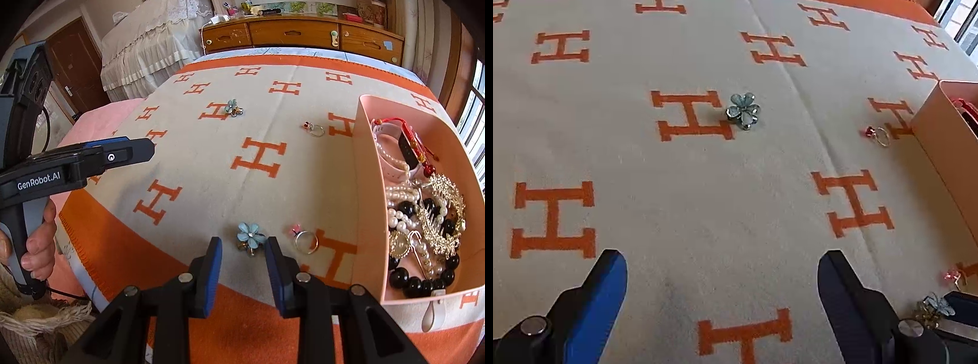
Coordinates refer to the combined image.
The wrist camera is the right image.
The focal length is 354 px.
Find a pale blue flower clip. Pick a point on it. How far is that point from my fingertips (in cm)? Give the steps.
Where the fingertips would meet: pixel (717, 259), depth ≈ 13.1 cm
Pale blue flower clip: pixel (743, 112), depth ≈ 22.1 cm
Forward = object depth - fingertip depth = 22.1 - 13.1 = 9.0 cm
Right of the fingertips ≈ 1.6 cm
Down from the fingertips ≈ -6.9 cm
Distance = √(forward² + right² + down²) = √(9.0² + 1.6² + (-6.9)²) = 11.5 cm
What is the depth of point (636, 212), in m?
0.18
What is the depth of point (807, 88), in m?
0.26
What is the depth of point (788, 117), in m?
0.24
